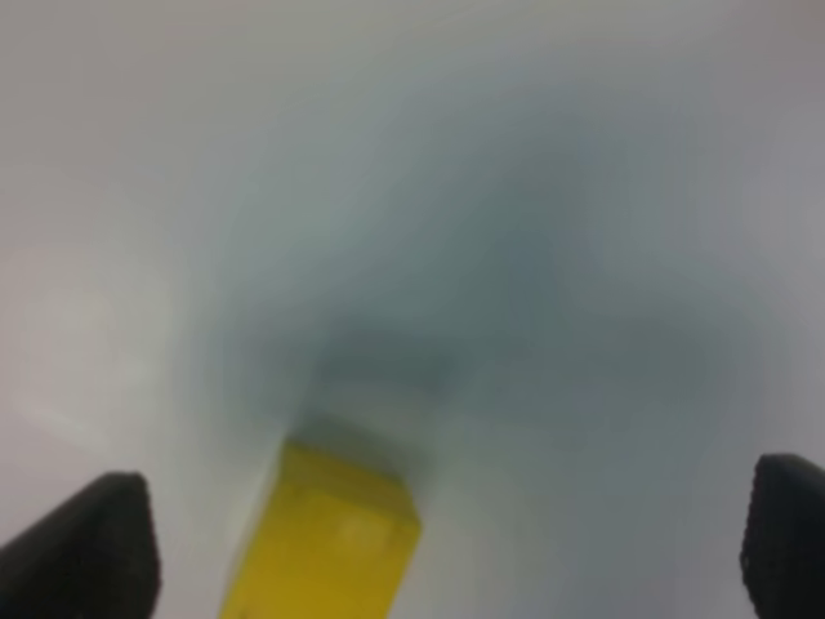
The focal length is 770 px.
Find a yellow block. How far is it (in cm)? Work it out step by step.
Pixel: (339, 529)
Endpoints: (258, 529), (399, 584)
Size in pixels = √((399 − 258)² + (584 − 529)²) = 151 px
Actual size ≈ 3.8 cm
Distance = focal length × actual size ÷ size in pixels = 770 × 3.8 ÷ 151 = 19.4 cm
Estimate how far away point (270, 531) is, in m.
0.190
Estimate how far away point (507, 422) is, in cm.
23.7
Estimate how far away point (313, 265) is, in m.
0.227
